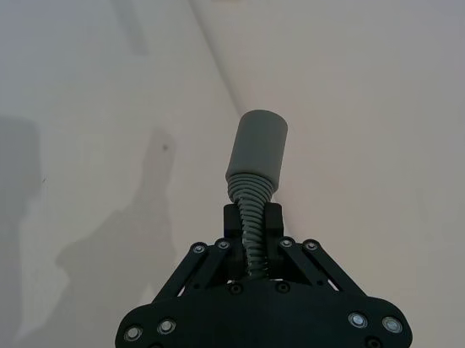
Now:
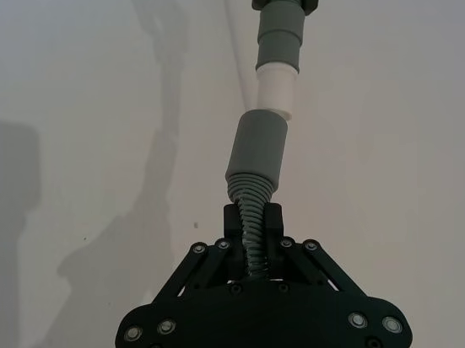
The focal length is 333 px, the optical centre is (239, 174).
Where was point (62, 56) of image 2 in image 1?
out of view
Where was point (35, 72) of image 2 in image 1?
out of view
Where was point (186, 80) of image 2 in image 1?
[108, 1]
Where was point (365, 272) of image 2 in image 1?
[344, 157]
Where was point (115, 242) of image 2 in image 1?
[73, 181]
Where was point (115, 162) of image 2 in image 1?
[49, 104]
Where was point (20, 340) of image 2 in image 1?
[3, 284]
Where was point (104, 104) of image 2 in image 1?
[16, 46]
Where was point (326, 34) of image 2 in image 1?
out of view
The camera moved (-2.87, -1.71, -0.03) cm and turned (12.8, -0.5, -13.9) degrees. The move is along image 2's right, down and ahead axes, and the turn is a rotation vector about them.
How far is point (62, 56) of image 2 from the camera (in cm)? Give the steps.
In image 1: out of view, so can't triangulate
Estimated depth ≈ 20.8 cm
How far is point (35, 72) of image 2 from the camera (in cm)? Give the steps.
In image 1: out of view, so can't triangulate
Estimated depth ≈ 19.1 cm
